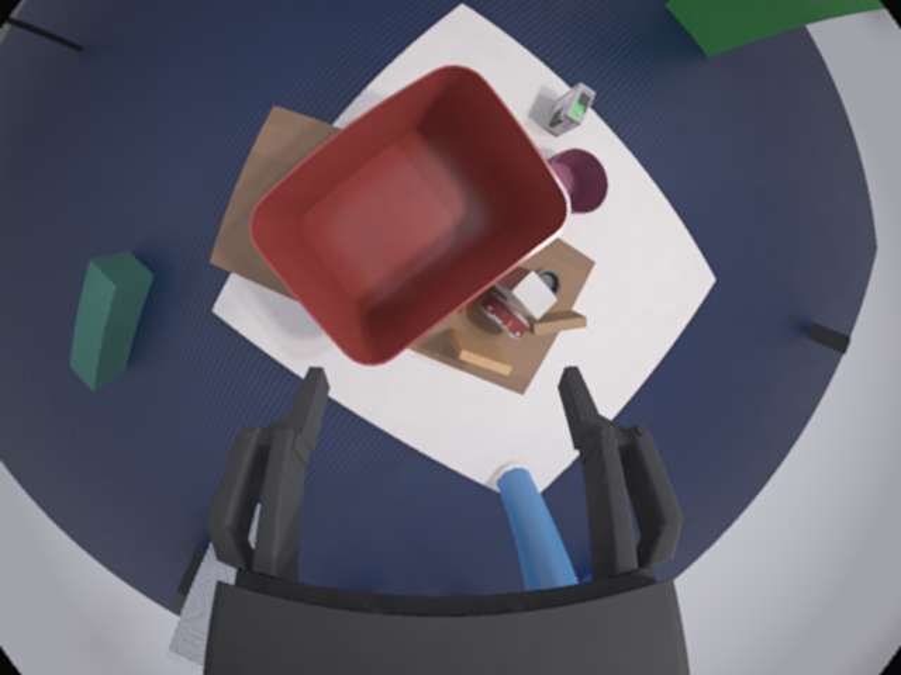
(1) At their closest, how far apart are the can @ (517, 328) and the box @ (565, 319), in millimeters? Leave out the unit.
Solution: 8
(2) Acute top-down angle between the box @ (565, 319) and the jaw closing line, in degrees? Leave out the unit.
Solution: 6
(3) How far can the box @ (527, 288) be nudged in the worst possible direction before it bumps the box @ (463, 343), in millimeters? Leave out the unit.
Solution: 83
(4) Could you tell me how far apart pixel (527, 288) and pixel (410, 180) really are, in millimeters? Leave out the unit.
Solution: 256
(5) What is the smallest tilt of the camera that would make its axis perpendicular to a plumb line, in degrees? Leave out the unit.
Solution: 70
